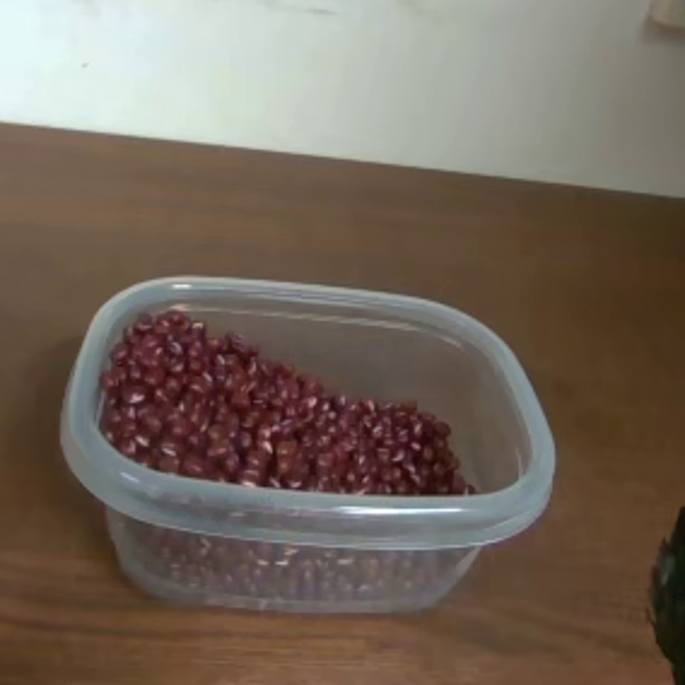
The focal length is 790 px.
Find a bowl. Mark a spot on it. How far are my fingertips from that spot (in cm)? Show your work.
Where the fingertips would meet: at (293, 536), depth ≈ 9.5 cm
Bowl: at (223, 543), depth ≈ 24.6 cm
Ahead = object depth - fingertip depth = 24.6 - 9.5 = 15.1 cm
Right of the fingertips ≈ -2.2 cm
Down from the fingertips ≈ 5.8 cm
Total distance = √(ahead² + right² + down²) = √(15.1² + (-2.2)² + 5.8²) = 16.3 cm
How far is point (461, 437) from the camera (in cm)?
31.4
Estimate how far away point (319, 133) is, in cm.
63.1
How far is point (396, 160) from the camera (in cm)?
64.7
